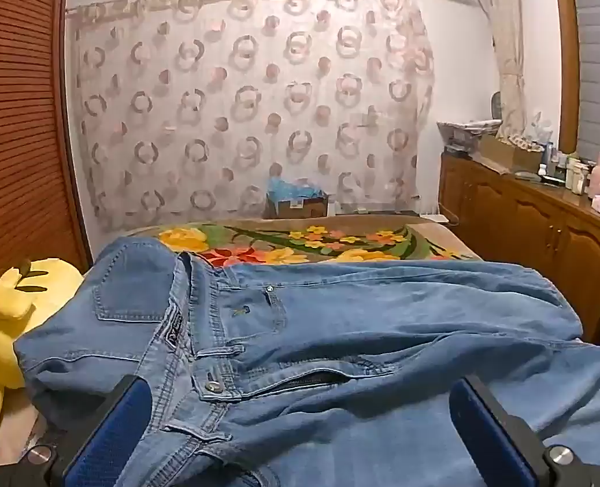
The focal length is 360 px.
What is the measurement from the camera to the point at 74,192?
1113 mm

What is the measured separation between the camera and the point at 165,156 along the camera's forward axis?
6.365ft

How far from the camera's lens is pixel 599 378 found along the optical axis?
27.1 cm

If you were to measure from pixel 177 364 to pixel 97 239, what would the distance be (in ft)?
6.986

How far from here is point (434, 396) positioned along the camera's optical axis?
0.950ft

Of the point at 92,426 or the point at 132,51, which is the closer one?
the point at 92,426

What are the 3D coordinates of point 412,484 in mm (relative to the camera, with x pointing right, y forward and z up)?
(81, 202, -168)

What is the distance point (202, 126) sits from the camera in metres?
1.906

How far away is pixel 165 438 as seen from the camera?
8.55 inches

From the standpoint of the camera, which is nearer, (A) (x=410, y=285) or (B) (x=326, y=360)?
(B) (x=326, y=360)

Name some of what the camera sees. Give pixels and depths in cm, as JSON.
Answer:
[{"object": "wooden cabinet", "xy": [569, 234], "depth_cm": 114.6}, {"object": "yellow plush toy", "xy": [8, 309], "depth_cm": 47.2}, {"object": "bright floral blanket", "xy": [308, 240], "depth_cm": 134.4}]

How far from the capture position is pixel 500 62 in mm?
1737

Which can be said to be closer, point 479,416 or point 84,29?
point 479,416

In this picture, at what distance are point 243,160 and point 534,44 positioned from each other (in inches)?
74.69

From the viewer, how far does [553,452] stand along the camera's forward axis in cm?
5.6

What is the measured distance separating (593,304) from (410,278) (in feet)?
3.605

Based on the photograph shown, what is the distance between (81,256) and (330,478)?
1.238 meters

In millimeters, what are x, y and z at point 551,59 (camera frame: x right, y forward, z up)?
(1382, 1434, 1074)
